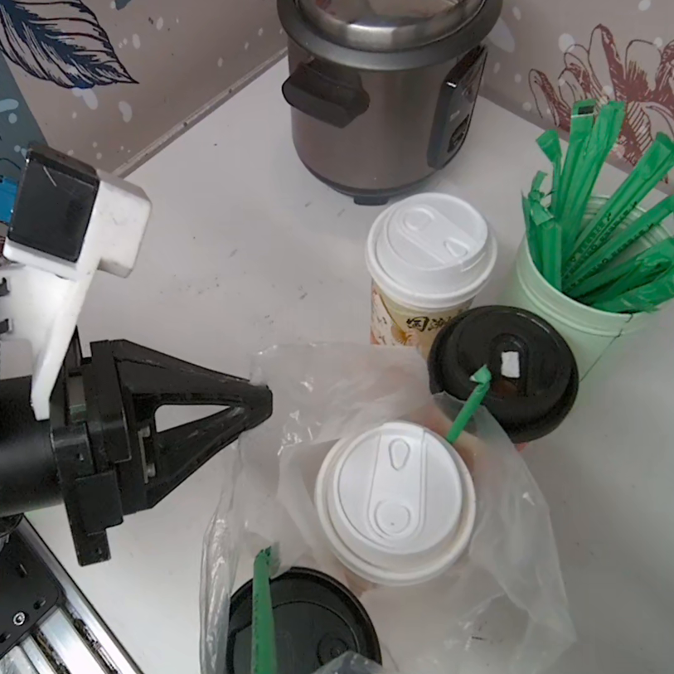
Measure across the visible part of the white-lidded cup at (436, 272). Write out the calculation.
Physical size ≈ 8.1 cm
Endpoints: (369, 272), (492, 272)
Size in the image = 492 - 369 = 123 px
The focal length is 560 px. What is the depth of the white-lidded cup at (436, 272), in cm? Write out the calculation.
Distance from the camera = focal length × physical size / size in the image = 560 × 8.1 / 123 = 36.9 cm
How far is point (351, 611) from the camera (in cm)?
29.1
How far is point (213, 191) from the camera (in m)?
0.670
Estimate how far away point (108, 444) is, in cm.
22.3
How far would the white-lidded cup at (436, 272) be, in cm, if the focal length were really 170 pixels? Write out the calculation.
Distance from the camera = focal length × physical size / size in the image = 170 × 8.1 / 123 = 11.2 cm
